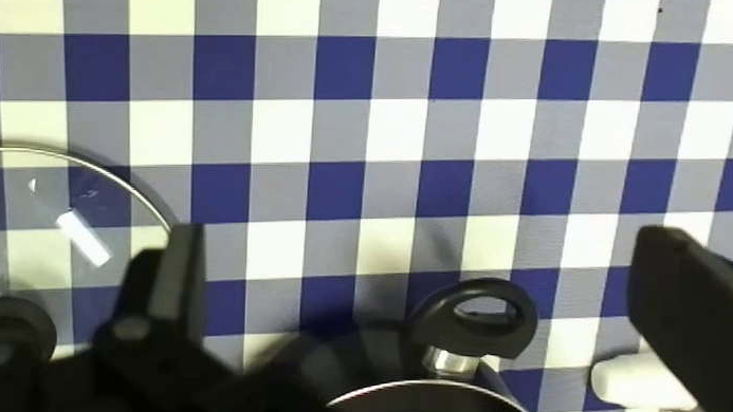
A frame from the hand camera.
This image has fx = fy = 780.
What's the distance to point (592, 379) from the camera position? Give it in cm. 66
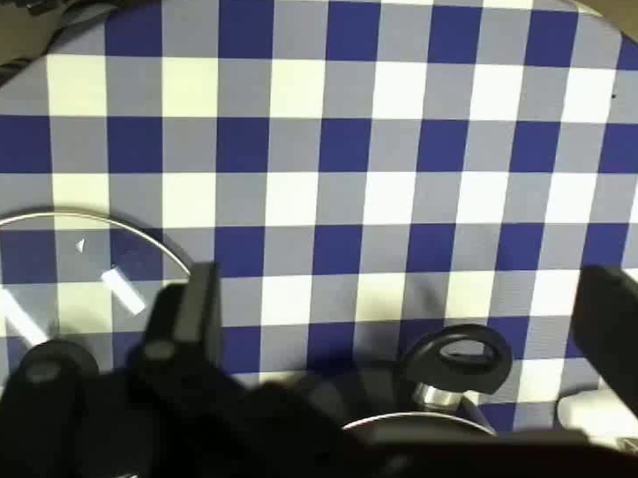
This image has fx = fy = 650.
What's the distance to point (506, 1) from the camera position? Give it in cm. 50
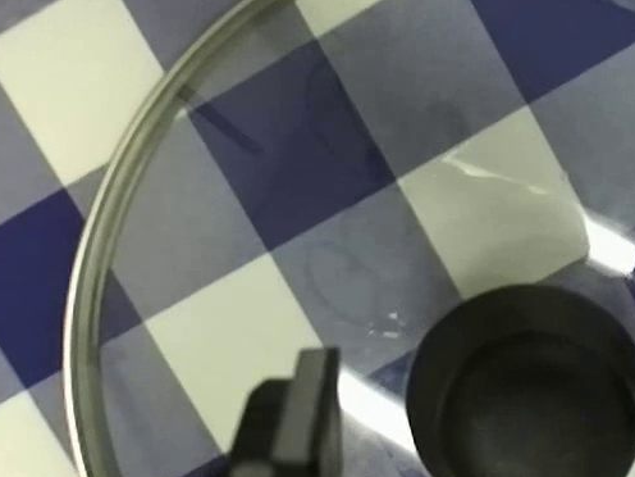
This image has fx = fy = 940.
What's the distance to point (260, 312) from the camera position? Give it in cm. 27
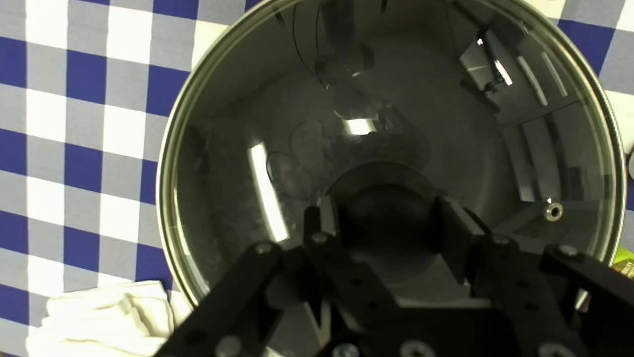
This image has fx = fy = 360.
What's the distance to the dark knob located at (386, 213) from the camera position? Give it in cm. 15
